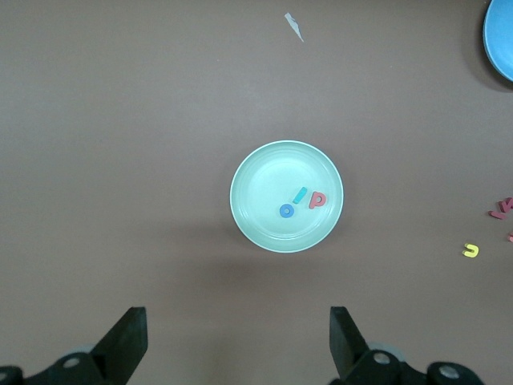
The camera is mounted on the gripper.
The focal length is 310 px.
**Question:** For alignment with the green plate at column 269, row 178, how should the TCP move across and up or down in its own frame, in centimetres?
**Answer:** 2.9 centimetres right, 5.9 centimetres up.

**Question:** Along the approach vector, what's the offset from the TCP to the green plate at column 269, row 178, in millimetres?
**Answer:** 397 millimetres.

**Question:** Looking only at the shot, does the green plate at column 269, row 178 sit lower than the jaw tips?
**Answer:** No.

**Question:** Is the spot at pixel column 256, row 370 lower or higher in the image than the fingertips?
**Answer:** Lower.

